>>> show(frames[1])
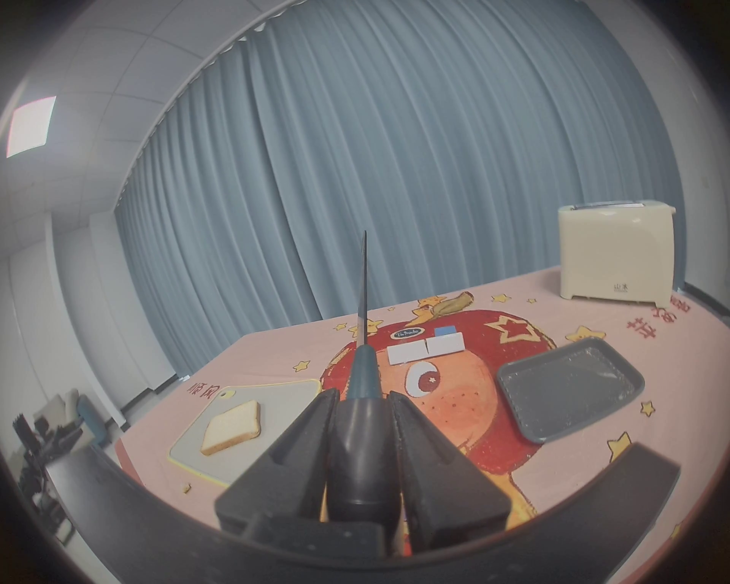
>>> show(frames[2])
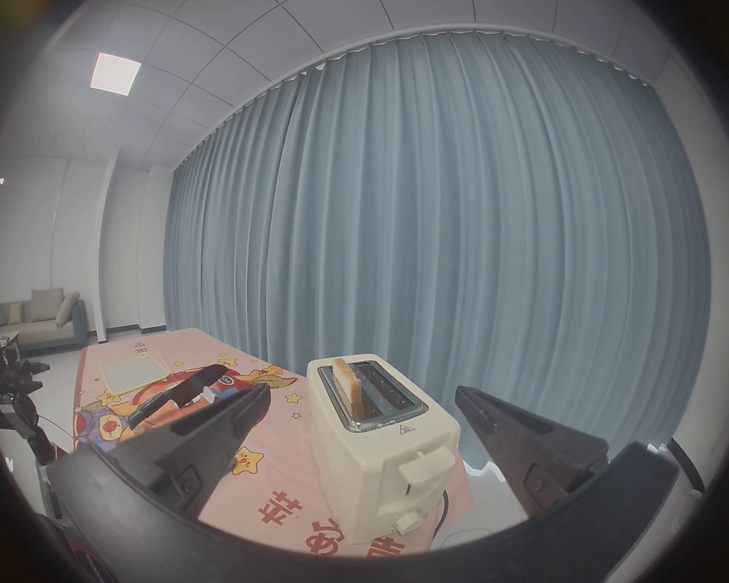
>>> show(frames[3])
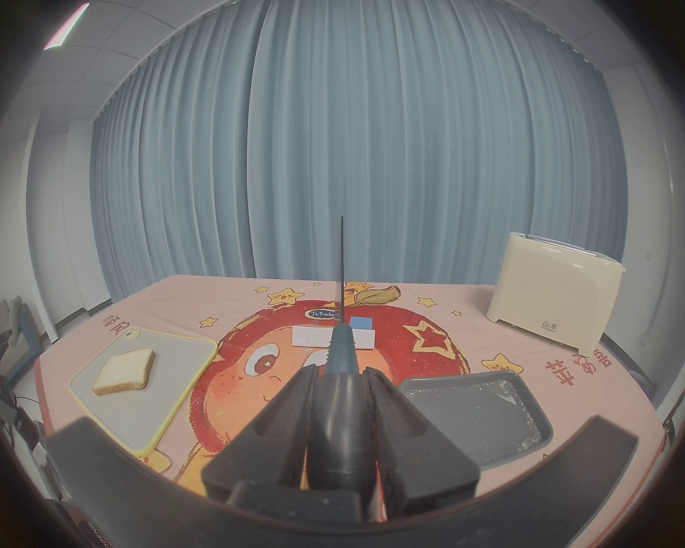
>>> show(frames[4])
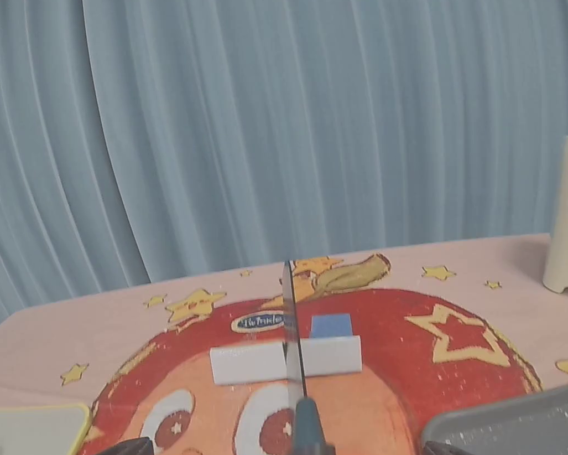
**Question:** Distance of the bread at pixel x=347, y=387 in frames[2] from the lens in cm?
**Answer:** 20.7 centimetres

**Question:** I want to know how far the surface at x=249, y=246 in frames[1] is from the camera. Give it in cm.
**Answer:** 113.7 centimetres

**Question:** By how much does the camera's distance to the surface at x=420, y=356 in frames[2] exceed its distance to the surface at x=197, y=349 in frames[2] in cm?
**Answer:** 28.5 centimetres

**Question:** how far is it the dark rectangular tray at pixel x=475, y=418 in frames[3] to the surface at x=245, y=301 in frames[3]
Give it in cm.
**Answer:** 43.1 centimetres

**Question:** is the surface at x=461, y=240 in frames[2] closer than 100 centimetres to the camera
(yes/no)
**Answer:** yes

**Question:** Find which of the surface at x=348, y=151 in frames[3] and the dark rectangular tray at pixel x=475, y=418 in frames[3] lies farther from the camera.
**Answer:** the surface at x=348, y=151 in frames[3]

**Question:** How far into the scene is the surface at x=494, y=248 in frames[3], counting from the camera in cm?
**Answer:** 85.2 centimetres

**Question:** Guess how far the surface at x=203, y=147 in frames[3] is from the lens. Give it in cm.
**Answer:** 82.1 centimetres

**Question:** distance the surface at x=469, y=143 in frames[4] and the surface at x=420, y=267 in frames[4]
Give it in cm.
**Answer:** 72.7 centimetres

